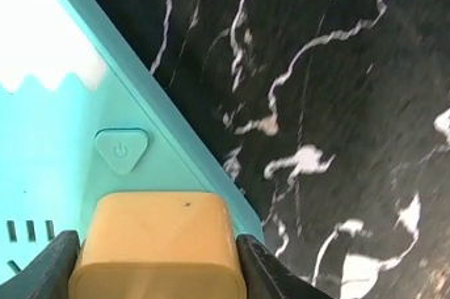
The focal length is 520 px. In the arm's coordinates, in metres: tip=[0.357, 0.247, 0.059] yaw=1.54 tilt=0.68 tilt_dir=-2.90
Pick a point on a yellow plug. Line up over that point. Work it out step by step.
Yellow plug: at (158, 247)
Spot straight below the gripper: (159, 244)
Gap right in the image ~ 0.006 m
Gap up in the image ~ 0.009 m
Image right, in the arm's axes = (cos(yaw), sin(yaw)) = (cos(1.54), sin(1.54)) = (0.031, 1.000)
Image up, in the arm's axes = (-sin(yaw), cos(yaw)) = (-1.000, 0.031)
Move = gap right * image right + gap up * image up = 0.006 * (0.031, 1.000) + 0.009 * (-1.000, 0.031) = (-0.009, 0.006) m
New position = tip + move = (0.357, 0.247) + (-0.009, 0.006) = (0.348, 0.253) m
Length of the move = sqrt((-0.009)**2 + 0.006**2) = 0.011 m
Lined up to begin with (within 0.02 m)? 0.011 < 0.02, so yes
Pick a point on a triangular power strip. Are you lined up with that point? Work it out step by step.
Triangular power strip: at (26, 113)
Spot straight below the gripper: (159, 244)
Gap right in the image ~ -0.039 m
Gap up in the image ~ 0.038 m
Image right, in the arm's axes = (cos(yaw), sin(yaw)) = (cos(1.54), sin(1.54)) = (0.031, 1.000)
Image up, in the arm's axes = (-sin(yaw), cos(yaw)) = (-1.000, 0.031)
Move = gap right * image right + gap up * image up = -0.039 * (0.031, 1.000) + 0.038 * (-1.000, 0.031) = (-0.039, -0.038) m
New position = tip + move = (0.357, 0.247) + (-0.039, -0.038) = (0.318, 0.209) m
Length of the move = sqrt((-0.039)**2 + (-0.038)**2) = 0.054 m
Lined up (within 0.02 m)? 0.054 >= 0.02, so no
